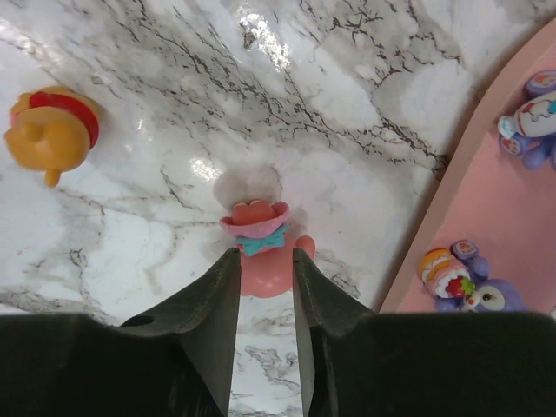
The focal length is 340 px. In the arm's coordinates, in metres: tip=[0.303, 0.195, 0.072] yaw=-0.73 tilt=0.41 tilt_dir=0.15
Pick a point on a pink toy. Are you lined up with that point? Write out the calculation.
Pink toy: pixel (254, 220)
Where the gripper would land: (248, 206)
Gap right in the picture: about 0.003 m
Gap up in the picture: about -0.006 m
Picture right, in the arm's axes = (cos(yaw), sin(yaw)) = (cos(-0.73), sin(-0.73)) = (0.745, -0.667)
Picture up, in the arm's axes = (-sin(yaw), cos(yaw)) = (0.667, 0.745)
Move = gap right * picture right + gap up * picture up = 0.003 * (0.745, -0.667) + (-0.006) * (0.667, 0.745) = (-0.002, -0.006) m
Goal = tip + move = (0.303, 0.195) + (-0.002, -0.006) = (0.301, 0.189) m
Distance to move = sqrt((-0.002)^2 + (-0.006)^2) = 0.006 m
Lined up (within 0.02 m)? 0.006 < 0.02, so yes
